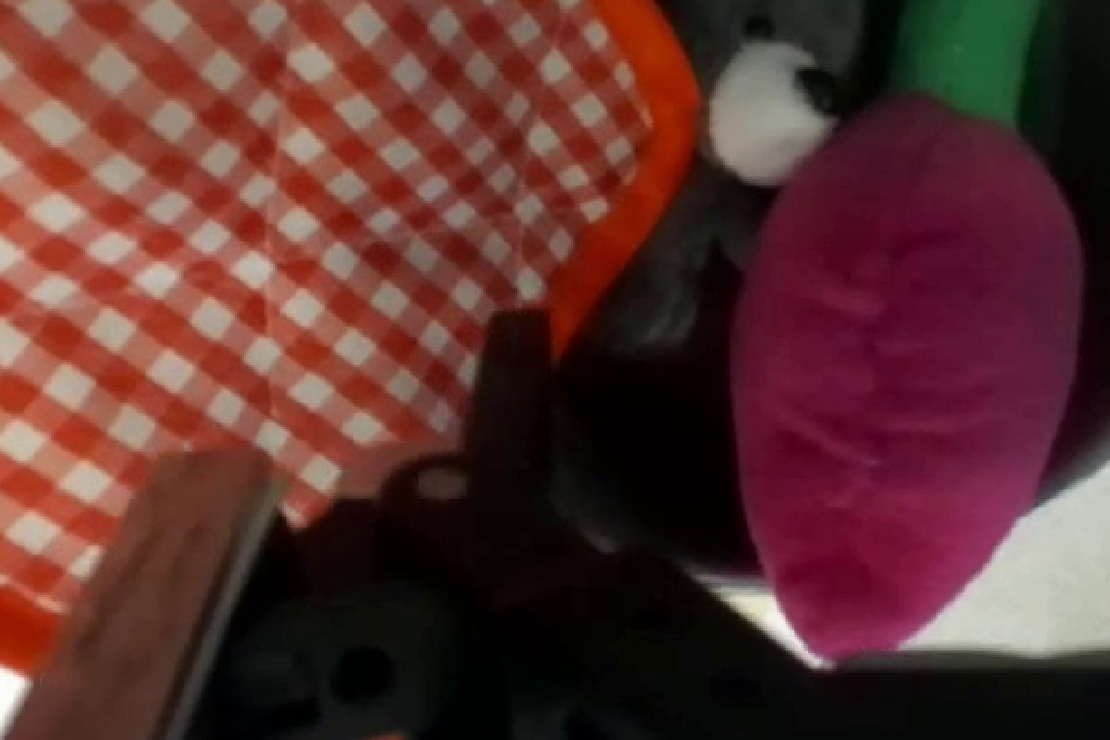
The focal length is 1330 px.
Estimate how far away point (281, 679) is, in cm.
10.9
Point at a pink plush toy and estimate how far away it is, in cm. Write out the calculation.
Position in the image: (910, 308)
Edge pixels: (734, 339), (1058, 424)
Apparent size = sqrt((1058 - 734)^2 + (424 - 339)^2) = 335 px
Actual size ≈ 4.2 cm
Distance from the camera = focal length * actual size / apparent size = 1330 * 4.2 / 335 = 16.7 cm
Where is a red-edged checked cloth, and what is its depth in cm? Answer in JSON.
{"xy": [194, 100], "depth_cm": 13.6}
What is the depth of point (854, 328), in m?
0.16
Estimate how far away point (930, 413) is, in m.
0.16
